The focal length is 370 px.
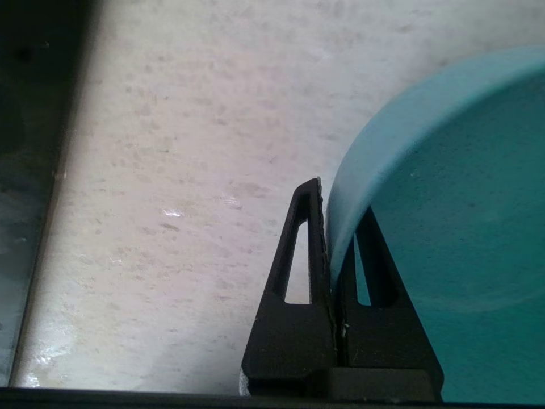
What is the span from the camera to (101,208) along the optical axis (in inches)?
5.34

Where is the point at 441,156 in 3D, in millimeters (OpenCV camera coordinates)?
(62, -17, 130)

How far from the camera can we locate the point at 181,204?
0.134 meters

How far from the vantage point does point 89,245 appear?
0.471ft

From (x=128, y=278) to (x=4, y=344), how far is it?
3.01 inches

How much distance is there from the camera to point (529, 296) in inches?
5.59

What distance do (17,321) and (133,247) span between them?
7.3cm

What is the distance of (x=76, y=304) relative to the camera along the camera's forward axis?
15.8 centimetres

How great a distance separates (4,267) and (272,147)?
121 mm

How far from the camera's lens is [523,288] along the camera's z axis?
14.4cm

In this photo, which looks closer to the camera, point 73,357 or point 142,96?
point 142,96

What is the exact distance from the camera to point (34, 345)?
17.2cm

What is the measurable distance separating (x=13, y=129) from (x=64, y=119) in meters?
0.019

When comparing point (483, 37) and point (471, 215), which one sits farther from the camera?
point (471, 215)

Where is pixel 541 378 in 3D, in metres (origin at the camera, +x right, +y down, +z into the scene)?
(0.098, 0.063, 0.127)

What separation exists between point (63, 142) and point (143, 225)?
3.8cm

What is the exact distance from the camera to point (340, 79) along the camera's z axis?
0.347 feet

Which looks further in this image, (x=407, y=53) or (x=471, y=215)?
(x=471, y=215)

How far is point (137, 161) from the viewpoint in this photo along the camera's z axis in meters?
0.125

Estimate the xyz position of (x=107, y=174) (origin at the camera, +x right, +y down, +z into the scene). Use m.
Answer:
(-0.057, -0.011, 0.129)
